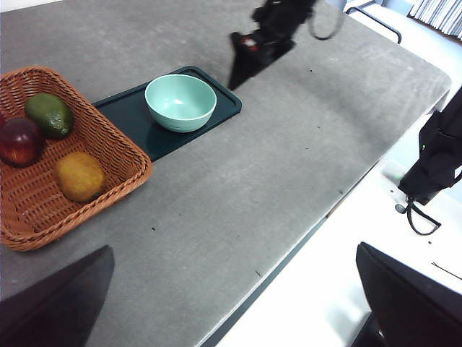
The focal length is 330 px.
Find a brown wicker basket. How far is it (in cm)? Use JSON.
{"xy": [123, 149], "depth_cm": 46.6}
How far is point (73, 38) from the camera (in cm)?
69.7
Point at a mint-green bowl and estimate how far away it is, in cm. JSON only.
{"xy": [180, 102], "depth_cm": 61.9}
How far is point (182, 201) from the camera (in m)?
0.497
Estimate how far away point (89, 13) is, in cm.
76.8
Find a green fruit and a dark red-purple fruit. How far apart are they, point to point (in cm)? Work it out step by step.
Green fruit: pixel (49, 116), depth ≈ 47.7 cm
Dark red-purple fruit: pixel (20, 141), depth ≈ 43.9 cm
Gap across the image ≈ 4.4 cm
Depth gap = 47.7 - 43.9 = 3.8 cm
Distance = √(gap across the image² + depth gap²) = √(4.4² + 3.8²) = 5.8 cm
